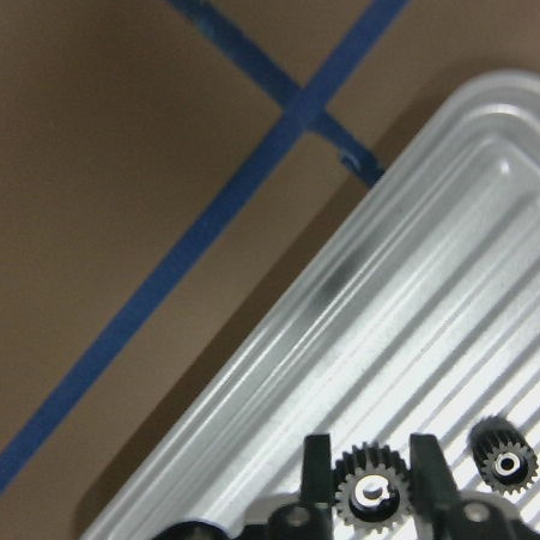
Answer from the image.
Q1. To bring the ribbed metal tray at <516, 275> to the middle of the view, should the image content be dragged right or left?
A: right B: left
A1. B

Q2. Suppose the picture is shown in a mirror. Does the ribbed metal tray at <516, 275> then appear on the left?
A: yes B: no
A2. A

